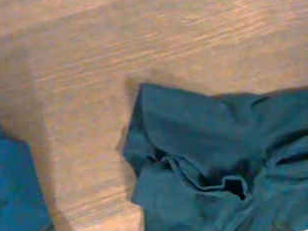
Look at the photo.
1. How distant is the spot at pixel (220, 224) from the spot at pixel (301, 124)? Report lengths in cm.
15.7 cm
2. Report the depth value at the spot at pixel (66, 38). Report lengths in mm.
443 mm
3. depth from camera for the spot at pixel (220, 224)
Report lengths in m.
0.370 m
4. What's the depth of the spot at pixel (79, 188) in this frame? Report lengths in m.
0.405 m
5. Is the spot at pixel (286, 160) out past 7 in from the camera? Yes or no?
yes
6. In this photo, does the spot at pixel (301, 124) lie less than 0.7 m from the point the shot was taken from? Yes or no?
yes
